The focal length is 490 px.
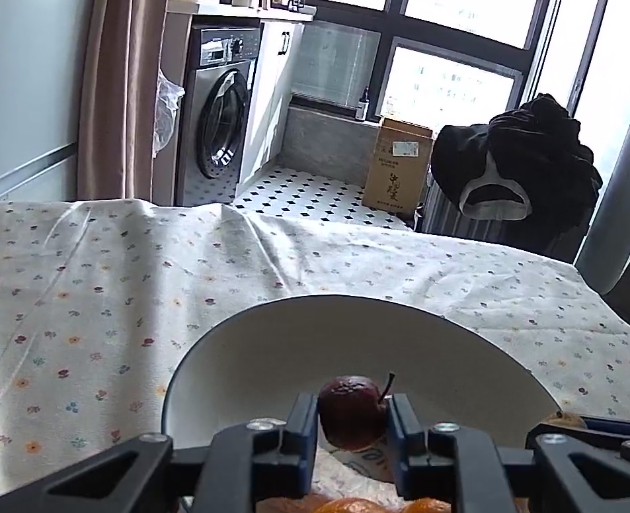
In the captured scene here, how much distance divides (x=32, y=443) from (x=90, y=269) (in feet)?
0.55

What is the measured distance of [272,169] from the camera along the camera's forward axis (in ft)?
8.90

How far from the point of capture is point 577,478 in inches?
2.71

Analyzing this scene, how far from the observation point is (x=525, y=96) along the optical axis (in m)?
2.41

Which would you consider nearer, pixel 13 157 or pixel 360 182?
pixel 13 157

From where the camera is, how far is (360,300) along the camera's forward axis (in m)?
0.30

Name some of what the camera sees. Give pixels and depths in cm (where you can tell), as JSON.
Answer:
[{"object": "stem", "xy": [388, 386]}, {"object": "wide white bowl", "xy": [242, 349], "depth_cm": 25.5}]

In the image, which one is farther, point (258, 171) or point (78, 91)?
point (258, 171)

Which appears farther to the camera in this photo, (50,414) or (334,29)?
(334,29)

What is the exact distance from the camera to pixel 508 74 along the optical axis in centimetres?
245.8

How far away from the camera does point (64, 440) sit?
0.21 metres

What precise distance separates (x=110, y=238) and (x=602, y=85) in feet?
5.64

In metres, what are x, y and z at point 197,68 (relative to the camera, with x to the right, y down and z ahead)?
(-0.387, -0.613, 1.493)

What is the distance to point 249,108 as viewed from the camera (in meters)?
2.07

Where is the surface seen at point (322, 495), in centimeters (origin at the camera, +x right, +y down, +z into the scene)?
(0.2, 9.8, 18.6)

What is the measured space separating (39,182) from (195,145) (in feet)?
2.62

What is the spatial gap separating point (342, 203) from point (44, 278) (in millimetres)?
2184

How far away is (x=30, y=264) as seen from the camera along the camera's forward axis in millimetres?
334
